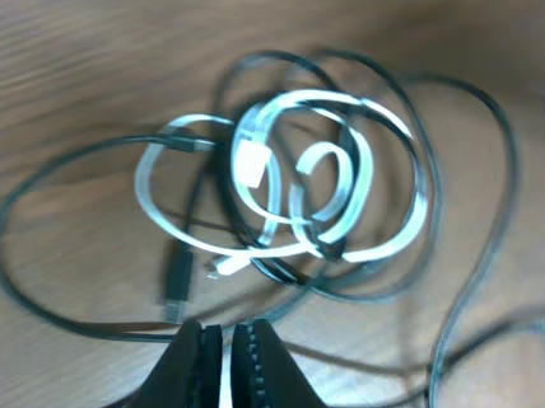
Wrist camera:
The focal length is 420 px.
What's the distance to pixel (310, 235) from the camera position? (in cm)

Maybe 26.3 centimetres.

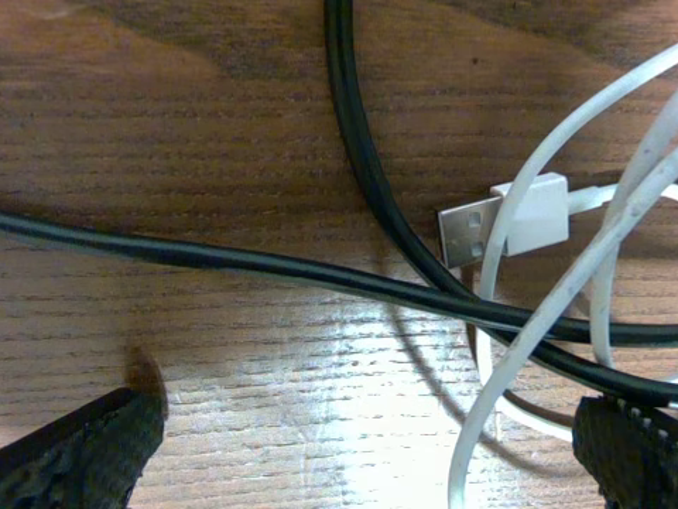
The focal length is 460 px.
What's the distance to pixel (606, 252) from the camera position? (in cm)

Maybe 7.6 centimetres.

